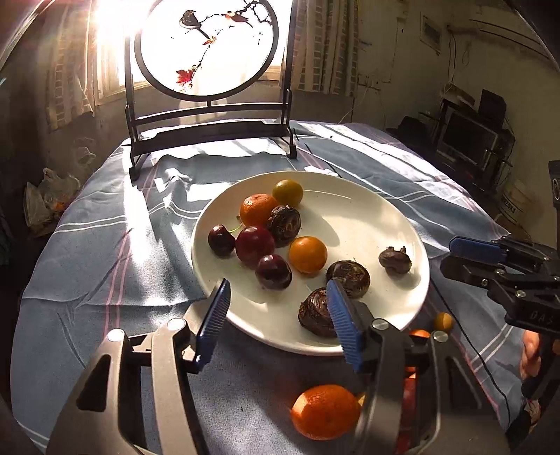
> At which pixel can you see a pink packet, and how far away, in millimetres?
This image doesn't seem to have a pink packet in it.
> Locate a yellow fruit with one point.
(287, 193)
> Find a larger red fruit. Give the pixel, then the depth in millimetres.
(254, 246), 196mm
